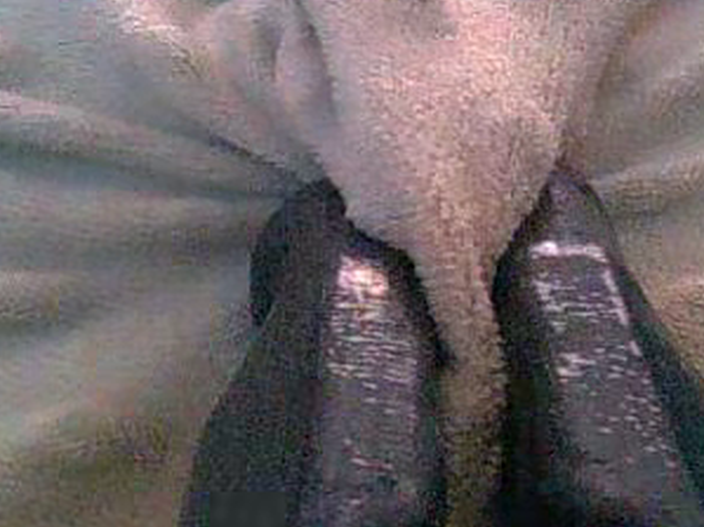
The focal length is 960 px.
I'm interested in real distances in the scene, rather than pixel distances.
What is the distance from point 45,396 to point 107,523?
1.4 centimetres

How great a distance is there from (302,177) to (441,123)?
23 millimetres

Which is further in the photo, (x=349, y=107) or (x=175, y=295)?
(x=175, y=295)

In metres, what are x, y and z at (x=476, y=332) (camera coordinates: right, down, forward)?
(0.009, 0.005, 0.069)

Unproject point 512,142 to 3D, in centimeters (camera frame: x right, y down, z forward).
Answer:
(1.3, -1.0, 7.8)

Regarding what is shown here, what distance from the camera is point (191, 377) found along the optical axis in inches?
3.73

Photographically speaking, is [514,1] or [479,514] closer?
[479,514]

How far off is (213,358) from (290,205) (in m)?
0.022

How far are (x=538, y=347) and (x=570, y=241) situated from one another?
0.033 ft

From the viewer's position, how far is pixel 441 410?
6.9 cm

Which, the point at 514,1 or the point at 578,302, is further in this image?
the point at 514,1

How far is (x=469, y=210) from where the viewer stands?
0.240 ft

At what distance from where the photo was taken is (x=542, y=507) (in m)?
0.063

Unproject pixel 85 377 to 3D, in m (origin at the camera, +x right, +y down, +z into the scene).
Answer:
(-0.025, 0.011, 0.094)

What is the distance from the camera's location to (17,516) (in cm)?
8.3

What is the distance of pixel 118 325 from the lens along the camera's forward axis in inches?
3.90

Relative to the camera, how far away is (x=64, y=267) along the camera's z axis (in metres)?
0.101

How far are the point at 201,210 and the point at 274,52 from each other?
0.061 ft

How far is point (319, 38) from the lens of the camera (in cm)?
9.1

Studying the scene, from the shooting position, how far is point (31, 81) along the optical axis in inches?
4.28
